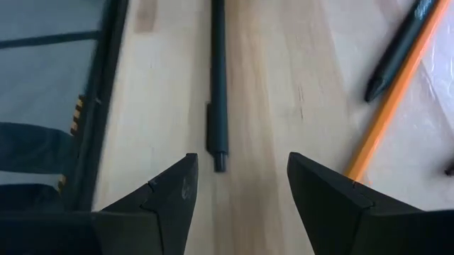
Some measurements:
Measure how far the dark pen at pixel x=218, y=81 is from the gripper's fingertips. Tell me briefly.
About 5.8 cm straight-line.
how much to nudge the hand left or right for the orange pencil at pixel x=387, y=106
Tell me briefly.
My estimate is 7.4 cm right.
How far must the end effector move forward until its tips are level with the orange pencil at pixel x=387, y=106? Tell me briefly.
Around 2.1 cm forward.
